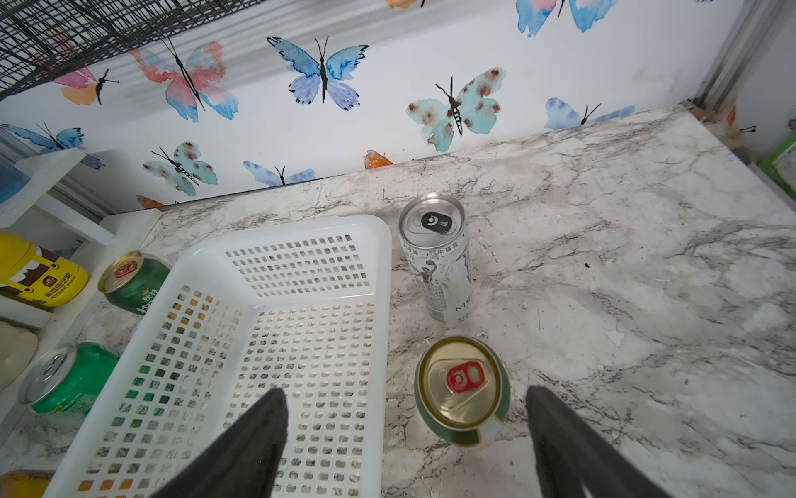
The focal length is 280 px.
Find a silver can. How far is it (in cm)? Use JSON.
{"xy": [432, 222], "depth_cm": 21.9}
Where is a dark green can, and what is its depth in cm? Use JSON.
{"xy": [131, 281], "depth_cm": 31.5}
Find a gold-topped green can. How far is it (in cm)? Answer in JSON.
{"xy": [462, 388], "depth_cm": 17.8}
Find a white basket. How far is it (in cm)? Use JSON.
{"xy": [269, 312], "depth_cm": 38.0}
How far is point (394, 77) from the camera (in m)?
0.416
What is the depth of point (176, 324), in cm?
29.4
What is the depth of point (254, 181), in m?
0.570
